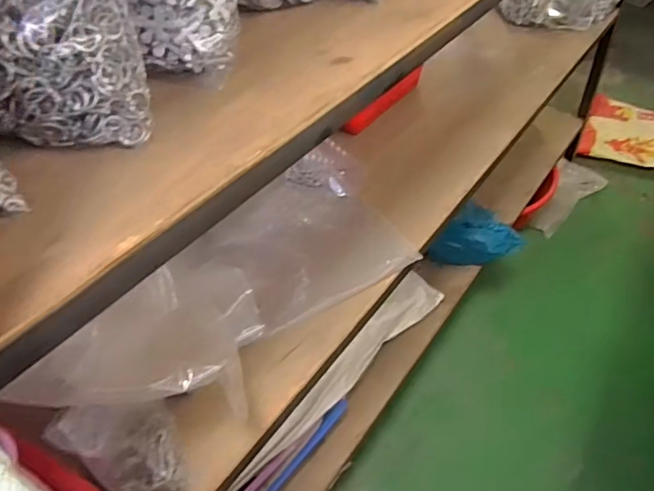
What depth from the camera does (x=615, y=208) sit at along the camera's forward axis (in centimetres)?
164.9

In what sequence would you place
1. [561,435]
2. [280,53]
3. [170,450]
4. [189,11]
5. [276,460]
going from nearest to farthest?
[189,11] < [280,53] < [170,450] < [276,460] < [561,435]

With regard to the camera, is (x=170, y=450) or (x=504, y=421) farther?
(x=504, y=421)

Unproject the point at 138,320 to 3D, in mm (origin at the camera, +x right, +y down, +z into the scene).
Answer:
(-206, 82, 600)

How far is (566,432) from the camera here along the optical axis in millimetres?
1213

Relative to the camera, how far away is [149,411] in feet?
2.009

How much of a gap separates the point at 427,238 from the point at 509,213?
674 mm

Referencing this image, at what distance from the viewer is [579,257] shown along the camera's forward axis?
5.281 ft

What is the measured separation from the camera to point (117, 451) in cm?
59.2

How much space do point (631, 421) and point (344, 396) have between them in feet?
2.387

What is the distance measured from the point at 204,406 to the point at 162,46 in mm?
406

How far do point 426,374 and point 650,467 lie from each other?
1.760 feet

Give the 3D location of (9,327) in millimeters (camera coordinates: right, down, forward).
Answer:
(-181, 46, 321)

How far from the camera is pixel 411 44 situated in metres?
0.523

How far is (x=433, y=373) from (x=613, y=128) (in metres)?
1.288

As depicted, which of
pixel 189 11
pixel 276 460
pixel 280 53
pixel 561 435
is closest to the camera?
pixel 189 11

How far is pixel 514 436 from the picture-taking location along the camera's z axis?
4.022 feet

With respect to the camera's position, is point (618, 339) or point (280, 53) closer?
point (280, 53)

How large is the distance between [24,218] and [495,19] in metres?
1.311

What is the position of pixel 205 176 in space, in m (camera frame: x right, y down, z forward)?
(-0.092, -0.054, 0.405)

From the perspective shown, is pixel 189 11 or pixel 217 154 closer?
pixel 217 154

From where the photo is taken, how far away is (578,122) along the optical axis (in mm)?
1554

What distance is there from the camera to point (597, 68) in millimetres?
1478
